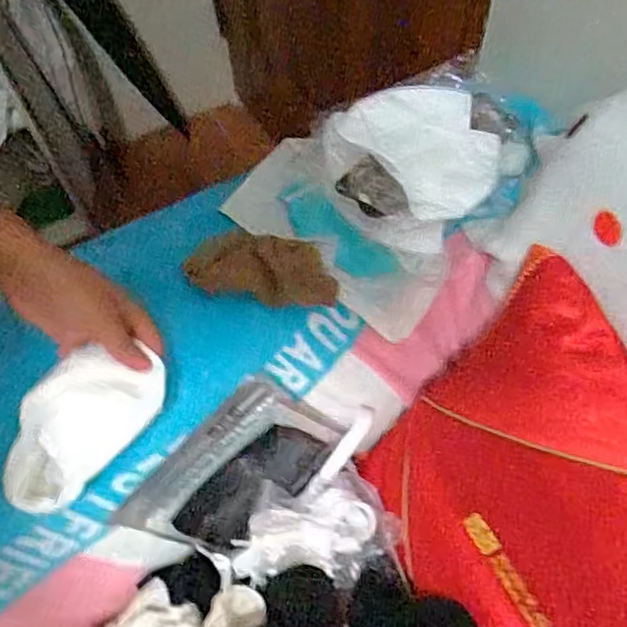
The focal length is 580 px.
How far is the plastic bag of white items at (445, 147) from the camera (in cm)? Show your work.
Opposite edges: (342, 204), (543, 113)
Physical span ≈ 20.0 cm
Span in pixels = √((543 - 342)² + (204 - 113)²) = 221 px
Distance from the camera = focal length × physical span / span in pixels = 580 × 20.0 / 221 = 52.5 cm
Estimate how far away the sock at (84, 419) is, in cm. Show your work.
Opposite edges: (4, 497), (152, 351)
Physical span ≈ 15.9 cm
Span in pixels = √((152 - 4)² + (497 - 351)²) = 208 px
Distance from the camera = focal length × physical span / span in pixels = 580 × 15.9 / 208 = 44.3 cm
